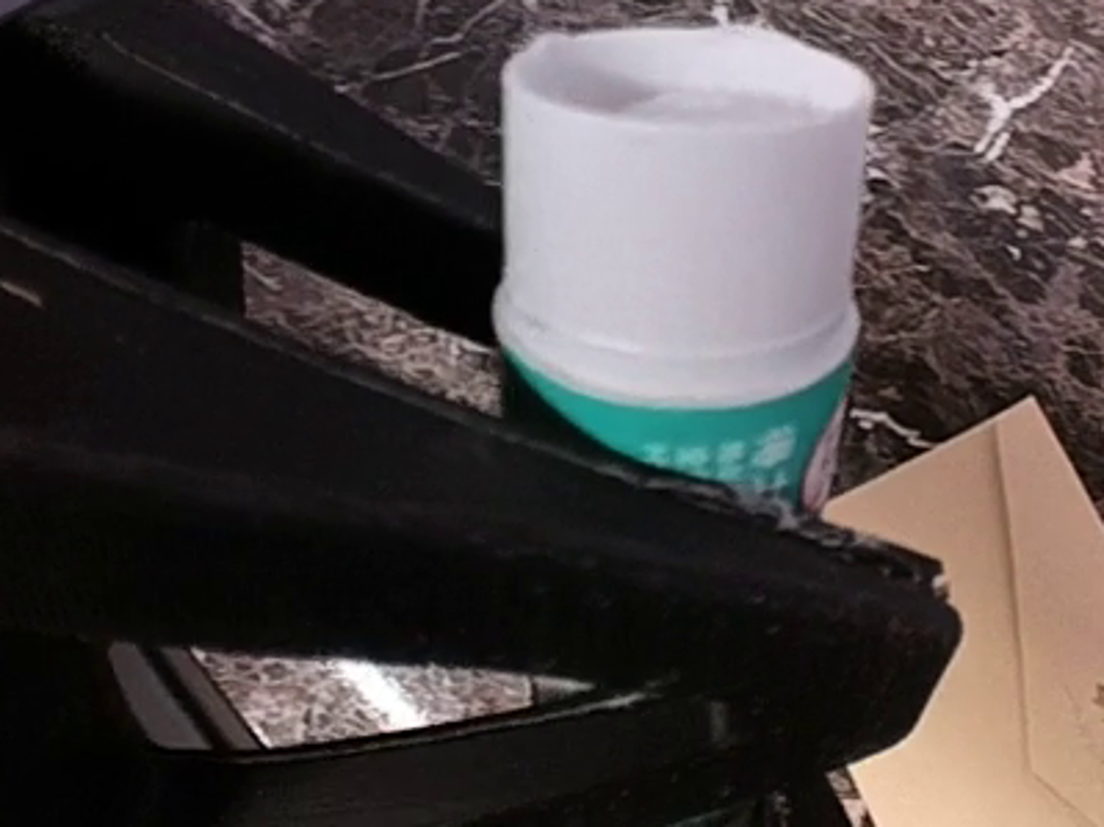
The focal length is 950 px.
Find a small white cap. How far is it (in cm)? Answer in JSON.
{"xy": [682, 164], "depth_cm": 5.0}
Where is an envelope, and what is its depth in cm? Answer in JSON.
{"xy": [1058, 800], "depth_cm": 24.4}
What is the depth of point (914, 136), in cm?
35.4
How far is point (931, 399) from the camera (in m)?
0.311
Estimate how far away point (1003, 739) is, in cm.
25.6
